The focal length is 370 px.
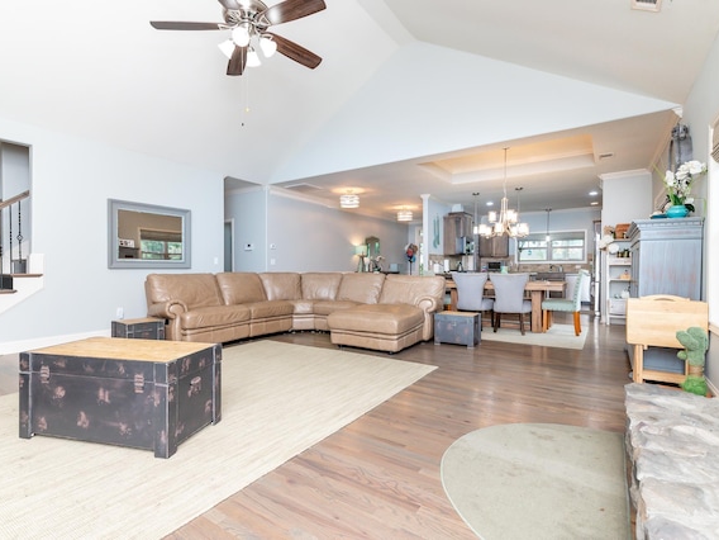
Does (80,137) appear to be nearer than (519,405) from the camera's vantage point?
No

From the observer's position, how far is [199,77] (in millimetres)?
4859

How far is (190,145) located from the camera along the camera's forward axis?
5.87m

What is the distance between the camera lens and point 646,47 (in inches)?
128

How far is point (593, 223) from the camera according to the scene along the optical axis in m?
10.3

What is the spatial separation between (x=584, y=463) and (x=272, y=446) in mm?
1665

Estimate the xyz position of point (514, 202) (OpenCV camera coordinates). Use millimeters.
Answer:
(3913, -1718, 9536)

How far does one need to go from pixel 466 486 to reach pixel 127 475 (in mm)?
1617

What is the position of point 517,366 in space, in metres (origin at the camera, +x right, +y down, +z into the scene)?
(1.63, 1.00, 3.90)

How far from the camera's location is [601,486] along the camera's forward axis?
1761 mm

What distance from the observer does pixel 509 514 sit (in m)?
1.55

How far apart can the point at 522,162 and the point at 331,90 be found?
384 centimetres

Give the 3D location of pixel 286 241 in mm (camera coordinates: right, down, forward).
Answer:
(-1660, -648, 8393)

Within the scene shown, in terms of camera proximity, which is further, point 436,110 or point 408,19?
point 436,110

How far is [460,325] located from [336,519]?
3.70m

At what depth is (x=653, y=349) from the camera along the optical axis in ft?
10.6

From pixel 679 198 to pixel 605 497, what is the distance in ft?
9.53

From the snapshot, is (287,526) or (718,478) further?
(287,526)

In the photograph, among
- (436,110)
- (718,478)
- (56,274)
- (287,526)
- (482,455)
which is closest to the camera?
(718,478)

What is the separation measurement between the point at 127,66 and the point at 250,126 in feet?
6.51

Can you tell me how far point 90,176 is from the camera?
16.5 ft

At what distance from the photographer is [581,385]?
329cm

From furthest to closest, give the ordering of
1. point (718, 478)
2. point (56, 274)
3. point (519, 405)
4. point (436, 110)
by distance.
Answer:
point (436, 110), point (56, 274), point (519, 405), point (718, 478)
